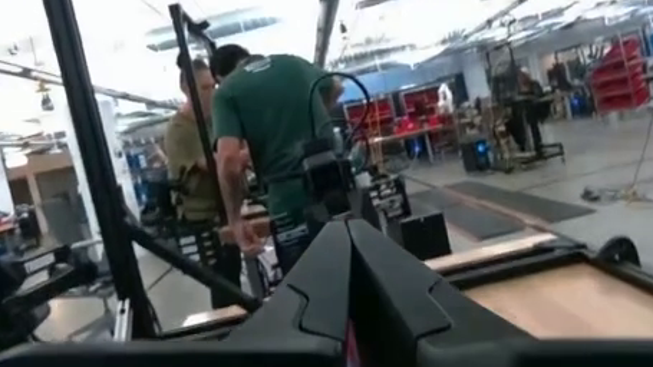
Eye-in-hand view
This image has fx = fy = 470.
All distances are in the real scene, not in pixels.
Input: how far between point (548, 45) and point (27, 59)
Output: ~537 cm.
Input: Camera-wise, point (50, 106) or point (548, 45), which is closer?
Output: Point (50, 106).
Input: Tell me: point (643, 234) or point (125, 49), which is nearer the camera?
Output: Point (643, 234).
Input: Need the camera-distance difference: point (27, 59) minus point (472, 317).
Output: ~390 cm.
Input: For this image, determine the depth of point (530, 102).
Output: ~528 cm.
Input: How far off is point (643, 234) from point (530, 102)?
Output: ~262 cm.
